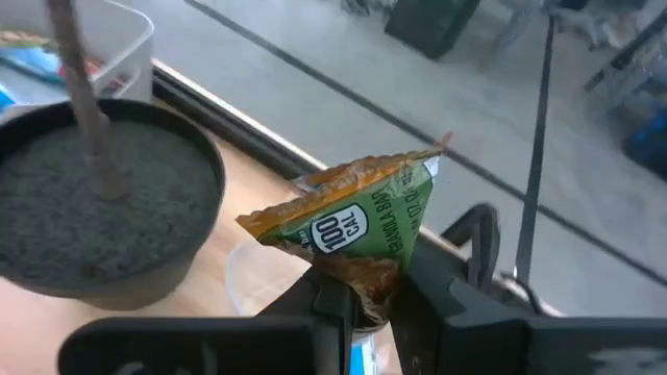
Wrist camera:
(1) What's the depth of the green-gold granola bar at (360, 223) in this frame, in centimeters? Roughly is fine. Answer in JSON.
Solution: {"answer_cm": 8}
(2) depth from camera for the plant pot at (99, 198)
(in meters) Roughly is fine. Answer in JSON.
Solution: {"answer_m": 0.19}
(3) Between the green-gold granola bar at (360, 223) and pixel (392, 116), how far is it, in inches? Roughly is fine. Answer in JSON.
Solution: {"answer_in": 78}
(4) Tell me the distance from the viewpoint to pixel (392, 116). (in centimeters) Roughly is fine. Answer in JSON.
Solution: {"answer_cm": 198}
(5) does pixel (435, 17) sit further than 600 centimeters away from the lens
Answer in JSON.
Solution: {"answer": false}
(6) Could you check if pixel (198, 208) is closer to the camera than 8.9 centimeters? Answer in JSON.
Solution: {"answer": false}
